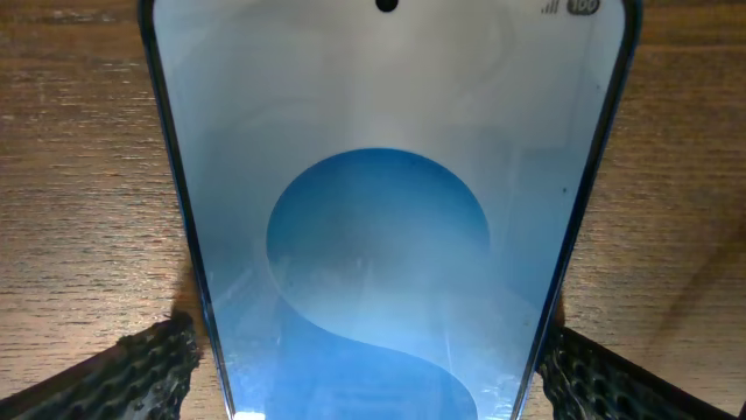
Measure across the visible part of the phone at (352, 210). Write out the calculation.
Physical size ≈ 7.9 cm
Endpoints: (182, 210), (583, 210)
Size in pixels = 583 - 182 = 401 px
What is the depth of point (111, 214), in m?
0.083
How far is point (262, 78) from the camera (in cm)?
6.3
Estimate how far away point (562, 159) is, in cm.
6.9
